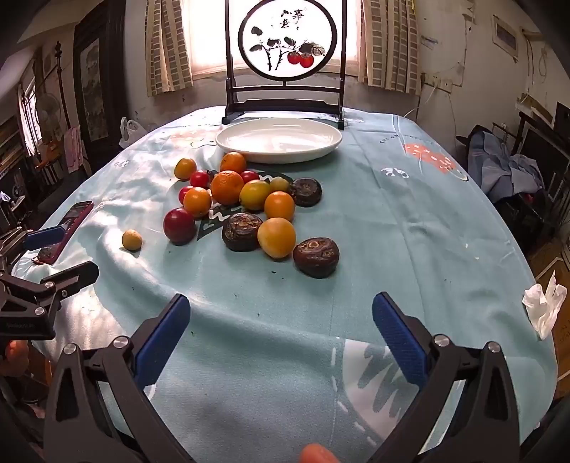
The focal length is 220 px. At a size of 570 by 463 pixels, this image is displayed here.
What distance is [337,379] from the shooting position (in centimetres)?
12.0

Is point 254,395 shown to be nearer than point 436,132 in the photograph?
Yes

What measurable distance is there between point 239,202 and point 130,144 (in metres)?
1.227

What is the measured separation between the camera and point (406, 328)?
75 millimetres

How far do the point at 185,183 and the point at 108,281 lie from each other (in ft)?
0.676

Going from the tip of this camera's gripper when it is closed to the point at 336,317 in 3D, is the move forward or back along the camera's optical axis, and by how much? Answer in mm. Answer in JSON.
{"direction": "forward", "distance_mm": 38}

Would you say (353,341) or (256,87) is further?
(256,87)

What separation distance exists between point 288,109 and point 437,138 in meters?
1.044

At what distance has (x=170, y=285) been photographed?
19.3 cm

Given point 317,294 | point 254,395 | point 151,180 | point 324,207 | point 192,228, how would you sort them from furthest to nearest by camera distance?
point 151,180, point 324,207, point 192,228, point 317,294, point 254,395

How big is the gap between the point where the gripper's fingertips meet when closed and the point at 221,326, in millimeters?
59

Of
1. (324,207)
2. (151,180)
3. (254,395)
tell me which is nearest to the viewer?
(254,395)

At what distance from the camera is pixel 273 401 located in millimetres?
111

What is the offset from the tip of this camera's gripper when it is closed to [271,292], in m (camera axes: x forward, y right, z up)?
(0.060, -0.010, -0.017)

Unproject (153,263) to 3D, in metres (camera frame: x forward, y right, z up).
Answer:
(0.215, -0.146, -0.035)

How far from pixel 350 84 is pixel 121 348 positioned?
133.6 centimetres

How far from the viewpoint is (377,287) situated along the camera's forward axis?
186mm

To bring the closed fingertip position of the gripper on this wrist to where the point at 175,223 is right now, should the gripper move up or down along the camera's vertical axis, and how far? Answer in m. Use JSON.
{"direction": "up", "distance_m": 0.047}

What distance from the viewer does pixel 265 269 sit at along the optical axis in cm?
21.0

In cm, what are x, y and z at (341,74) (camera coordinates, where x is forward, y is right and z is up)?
(49.6, 17.0, 45.6)

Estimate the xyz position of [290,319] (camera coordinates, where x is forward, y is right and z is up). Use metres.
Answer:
(0.169, 0.006, -0.071)

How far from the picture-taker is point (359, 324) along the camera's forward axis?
16.1 cm

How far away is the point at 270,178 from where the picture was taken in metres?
0.331

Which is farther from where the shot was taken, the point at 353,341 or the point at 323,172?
the point at 323,172

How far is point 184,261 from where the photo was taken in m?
0.217

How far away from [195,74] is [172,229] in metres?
1.384

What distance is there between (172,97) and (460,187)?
1.640m
